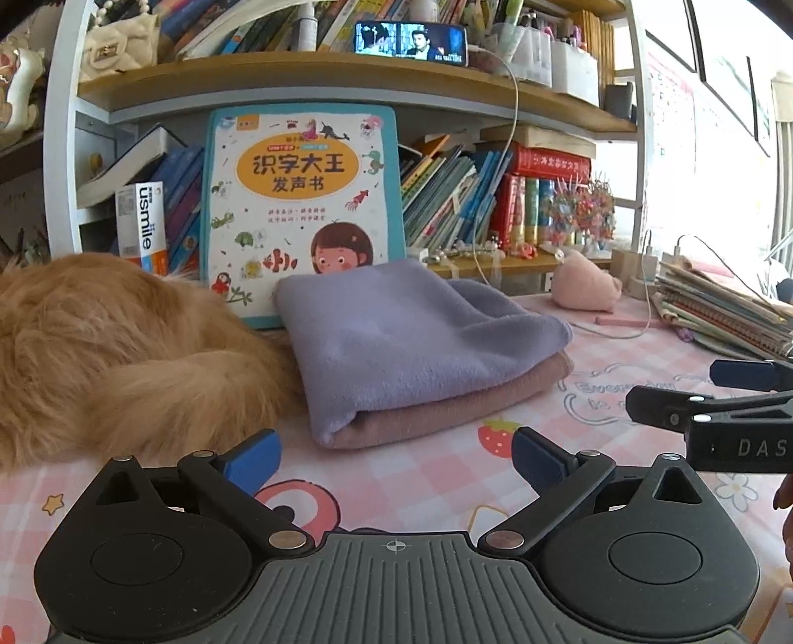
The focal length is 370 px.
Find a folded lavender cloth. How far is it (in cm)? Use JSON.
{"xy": [411, 337], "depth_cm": 26.2}
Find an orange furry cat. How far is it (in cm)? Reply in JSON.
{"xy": [99, 357], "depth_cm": 19.4}
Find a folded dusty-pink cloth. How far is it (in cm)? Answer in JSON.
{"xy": [446, 411], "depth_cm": 22.8}
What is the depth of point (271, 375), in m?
0.246
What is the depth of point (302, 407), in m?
0.252
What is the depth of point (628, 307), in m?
0.497
